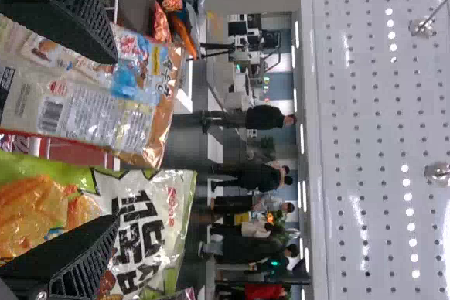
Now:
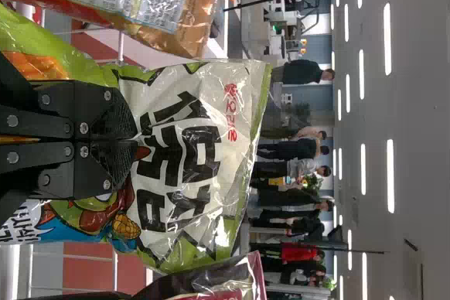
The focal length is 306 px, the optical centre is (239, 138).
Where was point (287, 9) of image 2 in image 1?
[250, 50]
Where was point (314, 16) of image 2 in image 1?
[276, 56]
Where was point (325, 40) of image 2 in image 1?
[288, 77]
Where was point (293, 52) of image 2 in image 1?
[257, 89]
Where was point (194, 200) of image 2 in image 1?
[152, 266]
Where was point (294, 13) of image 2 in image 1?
[258, 53]
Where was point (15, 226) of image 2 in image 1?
hidden
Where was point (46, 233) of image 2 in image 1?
hidden
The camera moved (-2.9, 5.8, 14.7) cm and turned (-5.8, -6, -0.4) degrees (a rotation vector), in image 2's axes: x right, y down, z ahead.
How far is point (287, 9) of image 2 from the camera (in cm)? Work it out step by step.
In image 1: (250, 50)
Lens distortion: small
Without the rotation = (250, 50) rotated by (5.8, 6, 0.4) degrees = (284, 14)
Shift in y = 14 - 9 = 5 px, too small to triangulate
Depth by eye ≈ 630.4 cm
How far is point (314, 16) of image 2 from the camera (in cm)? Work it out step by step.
In image 1: (276, 56)
Lens distortion: small
Without the rotation = (276, 56) rotated by (5.8, 6, 0.4) degrees = (312, 20)
Shift in y = 20 - 16 = 4 px, too small to triangulate
Depth by eye ≈ 623.1 cm
